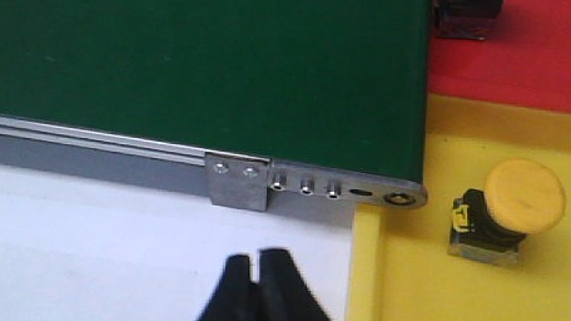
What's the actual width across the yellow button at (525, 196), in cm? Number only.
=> 3.6
